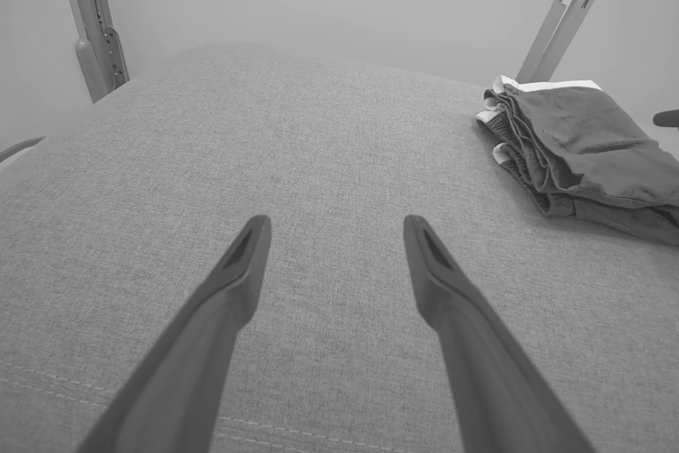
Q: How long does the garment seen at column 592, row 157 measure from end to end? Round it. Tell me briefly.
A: My estimate is 20 centimeters.
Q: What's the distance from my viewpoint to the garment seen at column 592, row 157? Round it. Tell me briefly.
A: Its depth is about 26 centimeters.
